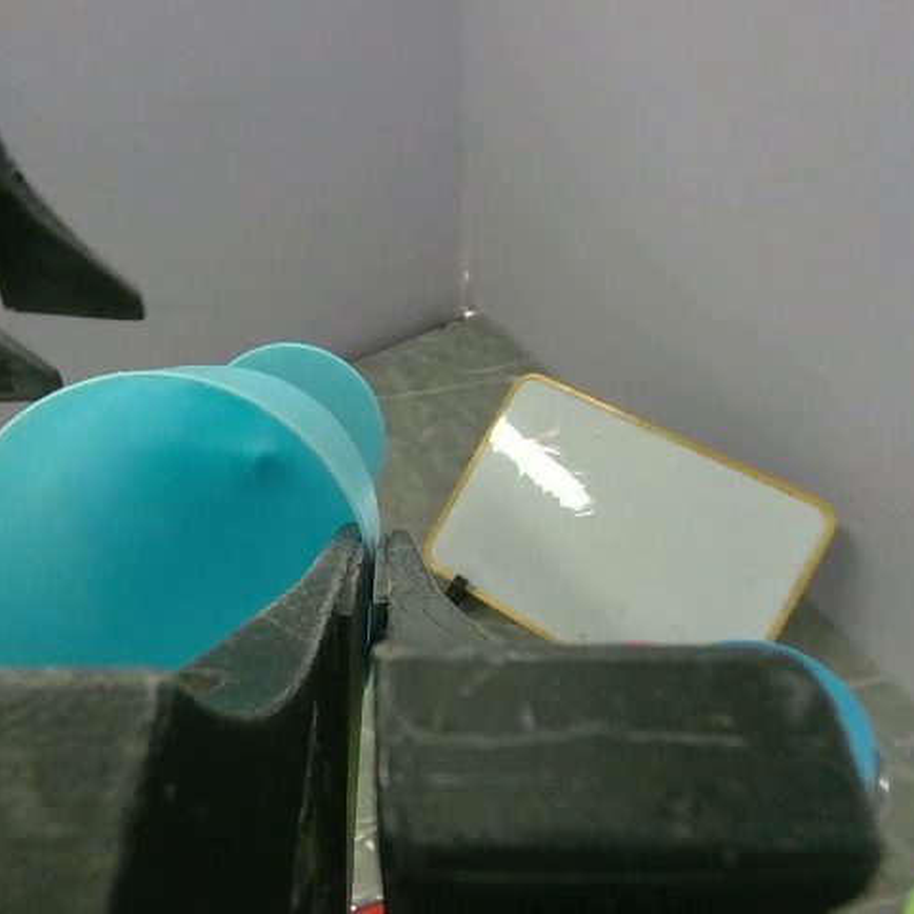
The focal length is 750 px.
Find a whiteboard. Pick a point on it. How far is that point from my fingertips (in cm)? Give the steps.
Where the fingertips would meet: pixel (391, 536), depth ≈ 14.9 cm
Whiteboard: pixel (589, 522), depth ≈ 66.7 cm
Forward = object depth - fingertip depth = 66.7 - 14.9 = 51.8 cm
Right of the fingertips ≈ 16.6 cm
Down from the fingertips ≈ 4.6 cm
Straight-line distance = sqrt(forward^2 + right^2 + down^2) = sqrt(51.8^2 + 16.6^2 + 4.6^2) = 54.6 cm
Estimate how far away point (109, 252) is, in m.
0.749
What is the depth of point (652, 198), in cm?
66.4
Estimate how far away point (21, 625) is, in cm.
14.3
